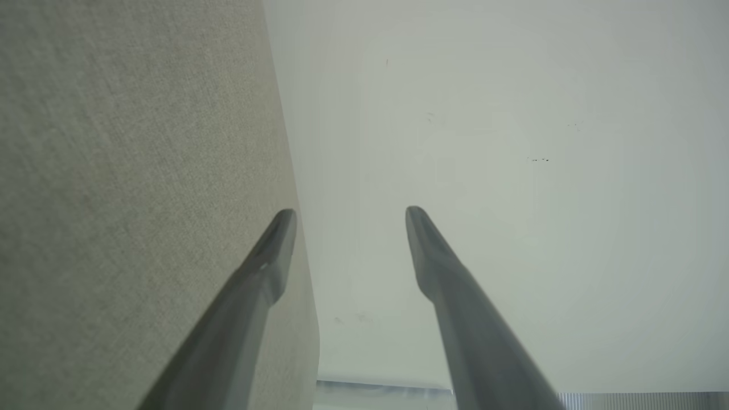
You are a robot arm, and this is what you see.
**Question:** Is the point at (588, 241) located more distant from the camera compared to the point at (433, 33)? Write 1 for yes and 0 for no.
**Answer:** 1

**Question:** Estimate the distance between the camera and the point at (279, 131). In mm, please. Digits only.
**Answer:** 327

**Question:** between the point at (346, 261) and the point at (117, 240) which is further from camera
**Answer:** point at (346, 261)

